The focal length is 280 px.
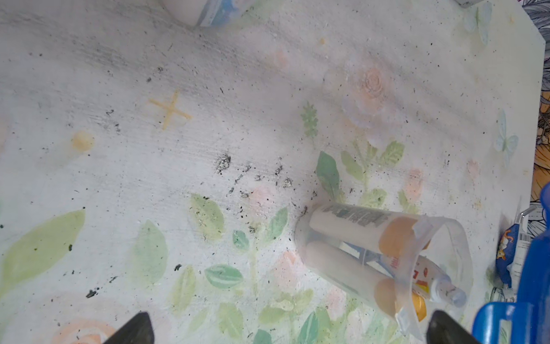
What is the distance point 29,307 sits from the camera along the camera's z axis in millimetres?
193

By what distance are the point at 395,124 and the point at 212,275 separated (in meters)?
0.287

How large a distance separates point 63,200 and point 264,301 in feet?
0.600

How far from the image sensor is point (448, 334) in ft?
0.266

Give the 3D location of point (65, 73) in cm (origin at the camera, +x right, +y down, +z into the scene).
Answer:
(-14.0, -6.2, 19.9)

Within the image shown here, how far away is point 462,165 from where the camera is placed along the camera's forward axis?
46.4 cm

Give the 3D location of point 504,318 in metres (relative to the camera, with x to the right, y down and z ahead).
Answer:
(0.106, 0.063, 0.123)

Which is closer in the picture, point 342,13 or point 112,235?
point 112,235

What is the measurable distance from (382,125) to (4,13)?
35.4 centimetres

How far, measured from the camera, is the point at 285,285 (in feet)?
0.951

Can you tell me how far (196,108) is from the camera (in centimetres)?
24.2

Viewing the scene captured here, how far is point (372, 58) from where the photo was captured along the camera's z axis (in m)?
0.347

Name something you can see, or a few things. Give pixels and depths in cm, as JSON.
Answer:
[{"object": "open cup", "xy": [379, 257], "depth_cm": 21.1}]

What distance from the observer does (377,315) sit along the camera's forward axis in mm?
362

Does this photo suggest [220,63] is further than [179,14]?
Yes

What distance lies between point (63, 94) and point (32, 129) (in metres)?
0.028

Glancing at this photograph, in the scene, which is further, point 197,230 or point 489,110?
point 489,110

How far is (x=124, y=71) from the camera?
216 mm
